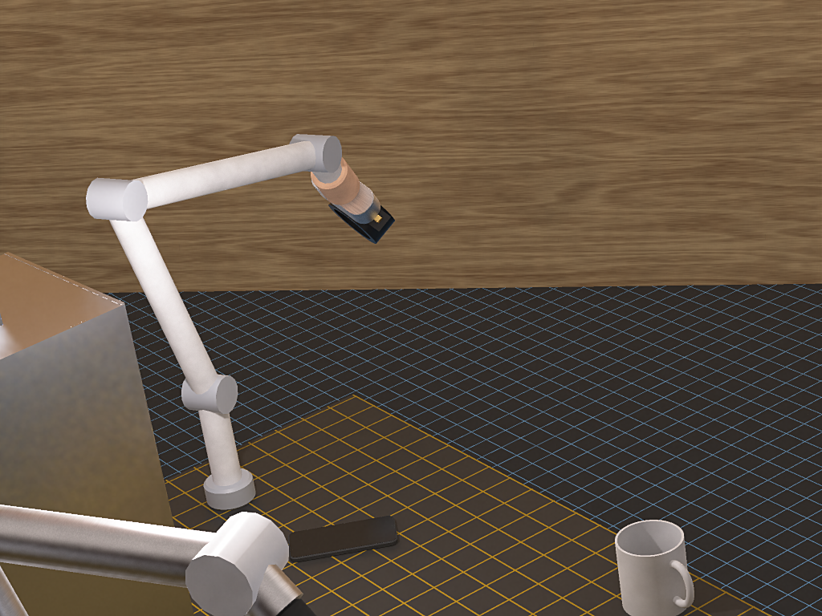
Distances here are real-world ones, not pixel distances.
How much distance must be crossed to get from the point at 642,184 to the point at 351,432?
6.536 feet

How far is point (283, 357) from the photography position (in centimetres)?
506.6

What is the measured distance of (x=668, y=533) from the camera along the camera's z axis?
2.659 metres

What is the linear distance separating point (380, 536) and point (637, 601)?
0.431 m

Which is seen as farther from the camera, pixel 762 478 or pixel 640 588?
pixel 762 478

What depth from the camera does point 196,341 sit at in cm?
291.7

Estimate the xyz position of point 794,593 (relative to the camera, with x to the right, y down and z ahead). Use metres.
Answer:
(0.711, 0.531, 3.830)

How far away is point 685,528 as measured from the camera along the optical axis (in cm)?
408.8

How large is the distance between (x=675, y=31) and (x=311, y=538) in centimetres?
227.2

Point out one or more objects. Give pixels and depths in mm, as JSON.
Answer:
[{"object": "mug", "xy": [653, 569], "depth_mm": 2593}]

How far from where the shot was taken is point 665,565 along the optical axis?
259.4 centimetres

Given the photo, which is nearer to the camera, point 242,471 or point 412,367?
point 242,471

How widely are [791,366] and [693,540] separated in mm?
744

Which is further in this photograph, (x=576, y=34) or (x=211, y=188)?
(x=576, y=34)

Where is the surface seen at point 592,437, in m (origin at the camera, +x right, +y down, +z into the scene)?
(0.394, 0.281, 4.478)

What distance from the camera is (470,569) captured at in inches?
110.13

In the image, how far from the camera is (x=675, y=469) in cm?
430.3

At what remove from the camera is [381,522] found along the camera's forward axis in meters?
2.928
